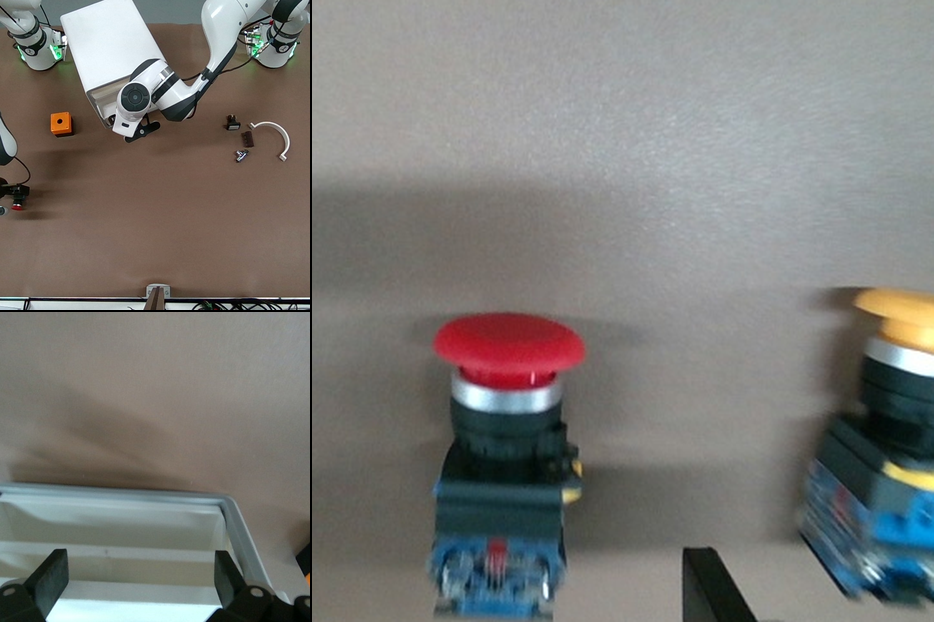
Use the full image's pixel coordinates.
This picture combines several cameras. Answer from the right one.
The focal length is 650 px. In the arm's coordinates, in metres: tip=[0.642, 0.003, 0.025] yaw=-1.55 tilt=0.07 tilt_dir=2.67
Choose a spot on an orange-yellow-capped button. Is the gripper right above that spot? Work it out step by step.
Orange-yellow-capped button: pixel (920, 456)
Going straight down, the gripper lands at: (493, 557)
Offset right in the picture ≈ 0.104 m
Offset up in the picture ≈ 0.028 m
Picture right, in the arm's axes = (cos(yaw), sin(yaw)) = (cos(-1.55), sin(-1.55)) = (0.021, -1.000)
Picture up, in the arm's axes = (-sin(yaw), cos(yaw)) = (1.000, 0.021)
Move = offset right × picture right + offset up × picture up = 0.104 × (0.021, -1.000) + 0.028 × (1.000, 0.021) = (0.030, -0.103) m
New position = tip + move = (0.642, 0.003) + (0.030, -0.103) = (0.672, -0.100) m
Distance to move = √(0.030² + (-0.103)²) = 0.107 m
Lined up (within 0.02 m)? 0.107 ≥ 0.02, so no
